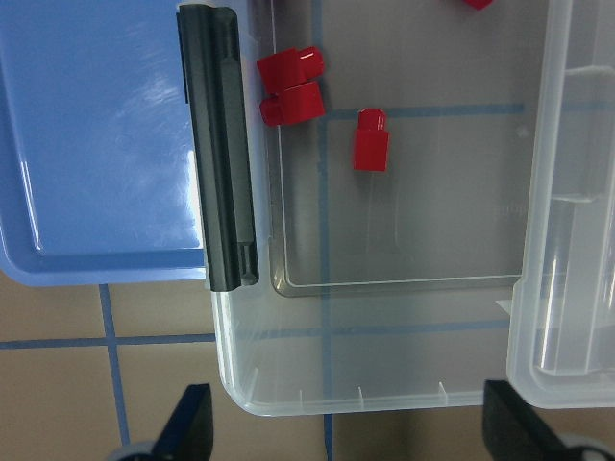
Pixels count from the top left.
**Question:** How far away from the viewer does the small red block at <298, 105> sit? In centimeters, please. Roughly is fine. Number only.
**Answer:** 42

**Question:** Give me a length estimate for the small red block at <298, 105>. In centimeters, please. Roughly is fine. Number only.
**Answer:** 6

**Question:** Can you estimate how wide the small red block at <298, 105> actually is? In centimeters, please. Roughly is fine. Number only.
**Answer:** 3

